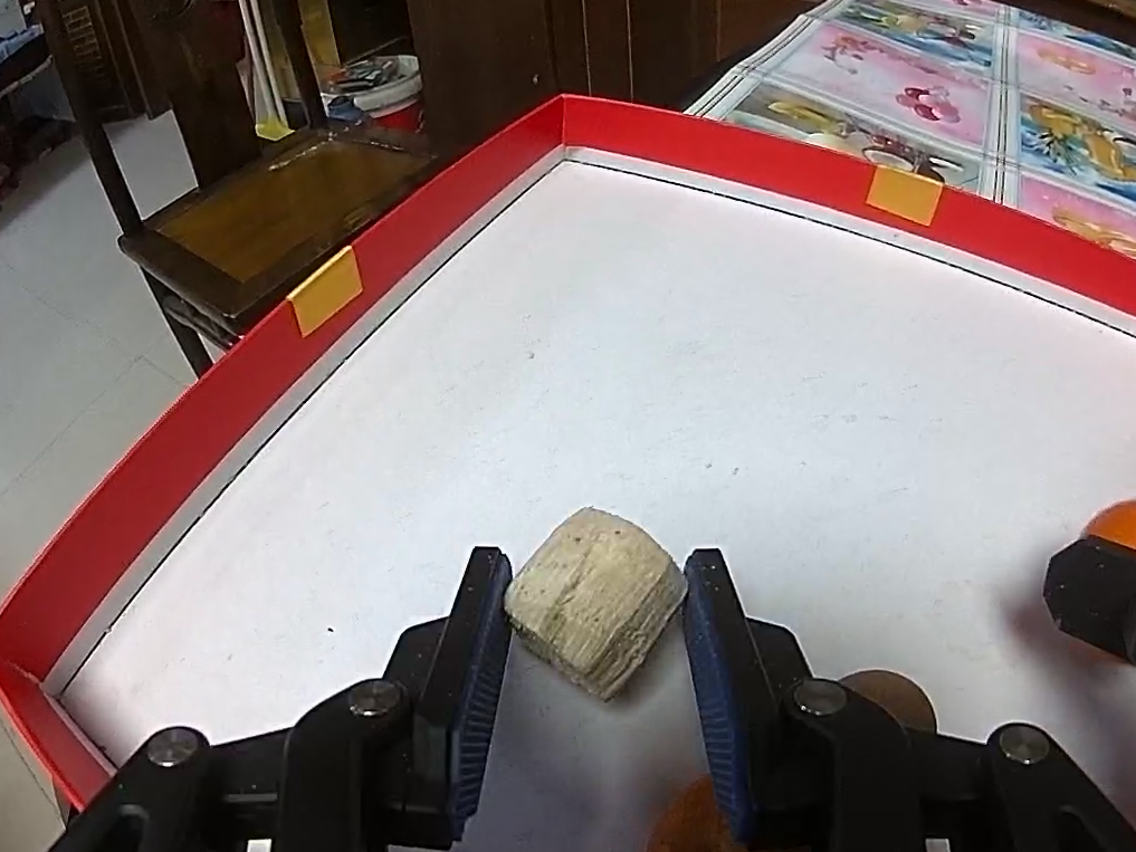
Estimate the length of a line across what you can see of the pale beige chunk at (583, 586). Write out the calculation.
Real size ≈ 2.6 cm
Opposite edges: (537, 549), (655, 645)
Size in pixels = √((655 − 537)² + (645 − 549)²) = 152 px
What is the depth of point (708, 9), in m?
1.291
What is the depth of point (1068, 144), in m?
0.322
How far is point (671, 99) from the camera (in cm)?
148.4
